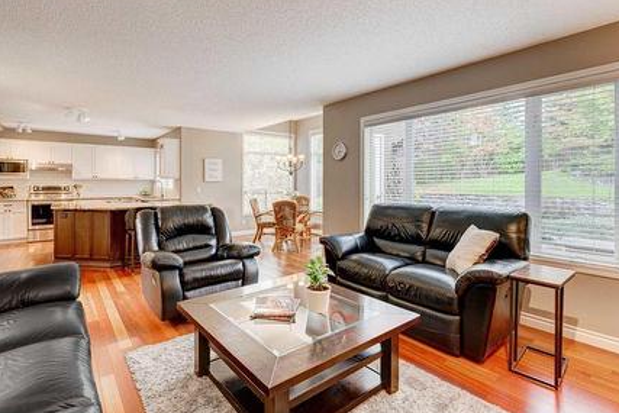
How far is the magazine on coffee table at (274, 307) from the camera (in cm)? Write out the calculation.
Opposite edges: (253, 306), (297, 310)
Actual size ≈ 26.6 cm
Apparent size = √((297 − 253)² + (310 − 306)²) = 44 px
Focal length ≈ 320 px
Distance from the camera = focal length × actual size / apparent size = 320 × 26.6 / 44 = 193.5 cm
